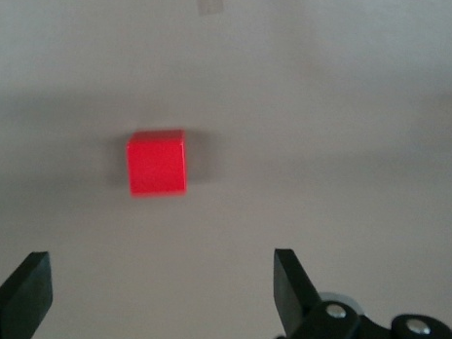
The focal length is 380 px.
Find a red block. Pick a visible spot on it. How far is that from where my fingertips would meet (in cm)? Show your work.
Where the fingertips would meet: at (164, 258), depth ≈ 16.4 cm
Red block: at (156, 152), depth ≈ 32.0 cm
Forward = object depth − fingertip depth = 32.0 − 16.4 = 15.6 cm
Right of the fingertips ≈ -1.7 cm
Down from the fingertips ≈ -3.1 cm
Distance = √(forward² + right² + down²) = √(15.6² + (-1.7)² + (-3.1)²) = 16.0 cm
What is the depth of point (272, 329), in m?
0.404
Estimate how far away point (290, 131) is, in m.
0.366
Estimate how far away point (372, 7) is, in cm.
34.6
